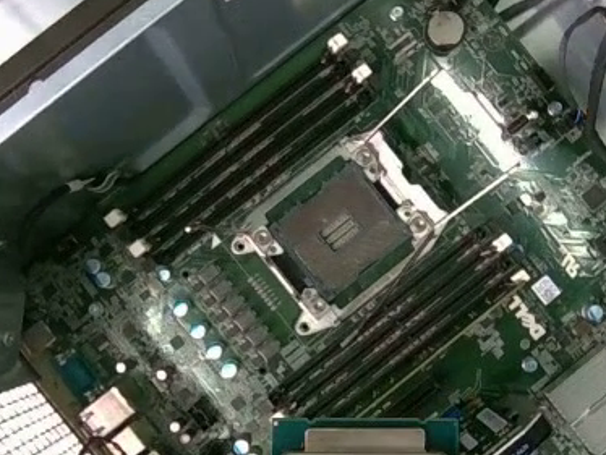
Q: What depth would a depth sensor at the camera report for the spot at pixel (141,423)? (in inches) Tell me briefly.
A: Approximately 13 inches.
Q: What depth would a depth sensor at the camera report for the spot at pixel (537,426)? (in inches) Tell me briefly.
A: Approximately 11 inches.
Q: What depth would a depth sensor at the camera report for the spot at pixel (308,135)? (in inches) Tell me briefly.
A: Approximately 14 inches.
